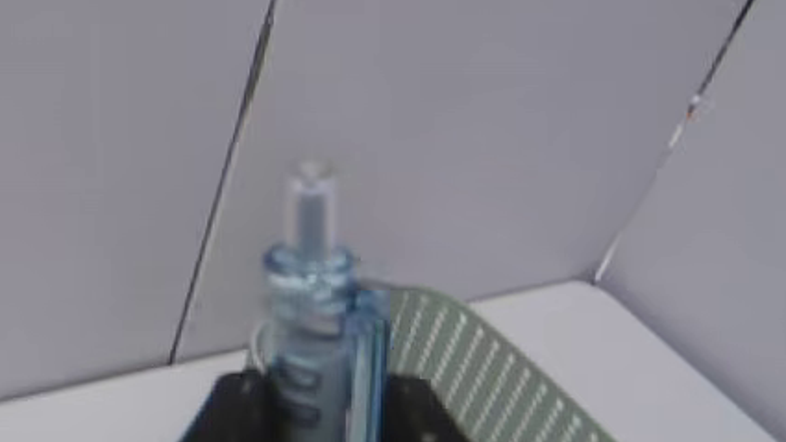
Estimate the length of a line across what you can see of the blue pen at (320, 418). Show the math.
Physical size ≈ 1.3 cm
Edges: (274, 418), (380, 418)
Size in pixels = 380 - 274 = 106 px
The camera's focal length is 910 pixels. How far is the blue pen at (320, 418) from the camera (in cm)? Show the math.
Depth = focal length * physical size / size in pixels = 910 * 1.3 / 106 = 11.2 cm
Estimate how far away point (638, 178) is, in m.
0.687
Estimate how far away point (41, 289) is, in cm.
43.5
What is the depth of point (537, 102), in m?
0.560
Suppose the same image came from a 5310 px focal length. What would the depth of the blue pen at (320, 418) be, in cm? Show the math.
Depth = focal length * physical size / size in pixels = 5310 * 1.3 / 106 = 65.1 cm
